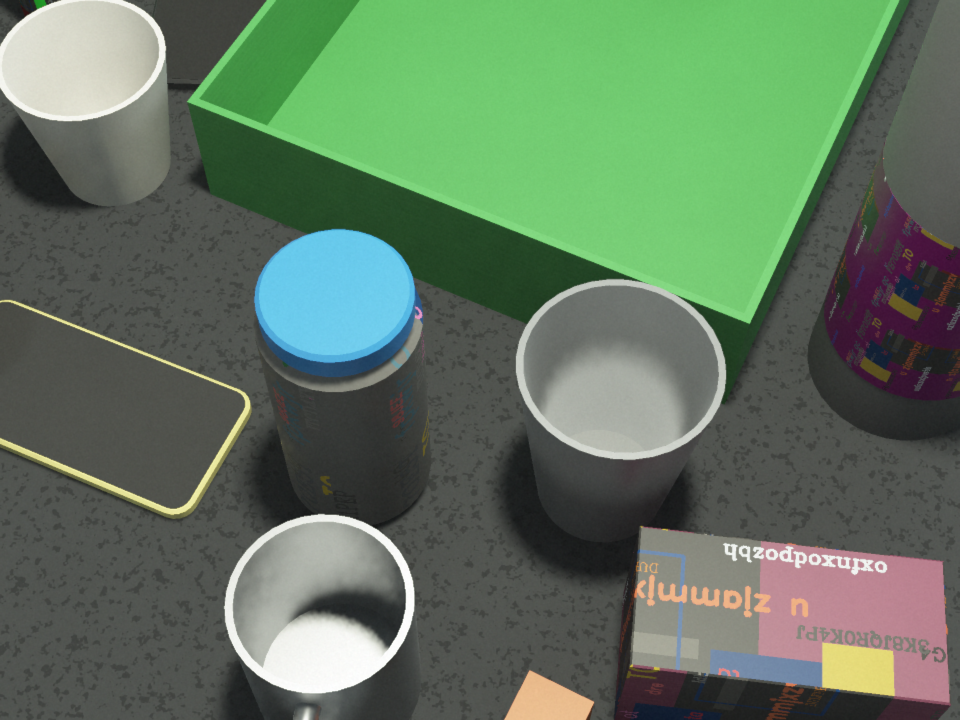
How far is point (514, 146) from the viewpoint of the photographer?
0.786m

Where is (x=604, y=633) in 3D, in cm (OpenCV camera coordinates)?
(5.7, 12.5, 64.1)

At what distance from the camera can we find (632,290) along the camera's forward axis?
609 mm

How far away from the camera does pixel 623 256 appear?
0.747 meters

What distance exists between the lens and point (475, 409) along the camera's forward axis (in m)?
0.702

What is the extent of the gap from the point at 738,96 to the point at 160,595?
1.387 feet

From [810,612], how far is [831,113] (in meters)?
0.341

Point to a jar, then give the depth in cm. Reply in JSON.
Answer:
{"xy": [346, 373], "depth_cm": 54.8}

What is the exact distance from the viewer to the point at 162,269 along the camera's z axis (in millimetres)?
745

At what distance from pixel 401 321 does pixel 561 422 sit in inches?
5.95

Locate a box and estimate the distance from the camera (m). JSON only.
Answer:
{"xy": [779, 632], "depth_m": 0.563}

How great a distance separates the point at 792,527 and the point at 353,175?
272 millimetres

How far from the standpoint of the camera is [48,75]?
74.8cm

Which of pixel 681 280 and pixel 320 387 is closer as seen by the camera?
pixel 320 387

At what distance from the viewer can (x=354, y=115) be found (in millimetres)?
797

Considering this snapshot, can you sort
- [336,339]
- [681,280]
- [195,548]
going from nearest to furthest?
1. [336,339]
2. [195,548]
3. [681,280]

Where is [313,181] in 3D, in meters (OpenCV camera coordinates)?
(-0.084, -0.090, 0.713)

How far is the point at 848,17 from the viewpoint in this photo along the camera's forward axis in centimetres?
83.8

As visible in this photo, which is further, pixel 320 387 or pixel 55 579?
pixel 55 579
